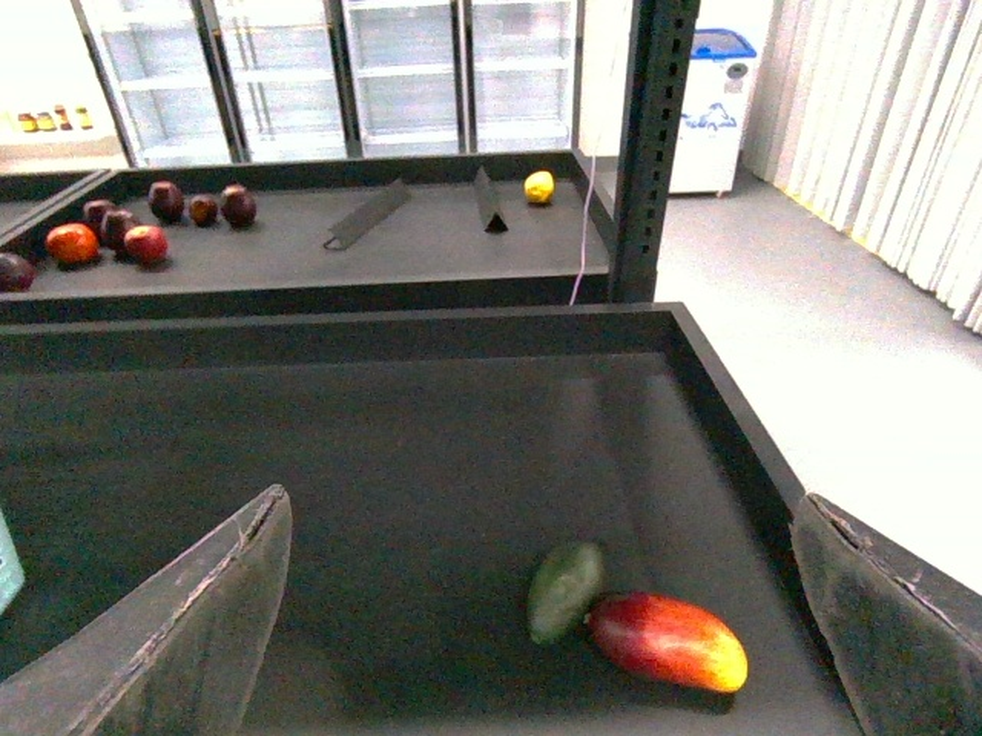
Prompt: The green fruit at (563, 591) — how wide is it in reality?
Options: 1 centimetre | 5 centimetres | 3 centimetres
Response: 5 centimetres

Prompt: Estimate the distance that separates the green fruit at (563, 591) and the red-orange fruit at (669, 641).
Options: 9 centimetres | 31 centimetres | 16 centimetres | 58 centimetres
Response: 9 centimetres

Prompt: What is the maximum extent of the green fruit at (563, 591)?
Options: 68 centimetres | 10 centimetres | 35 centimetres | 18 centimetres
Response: 10 centimetres

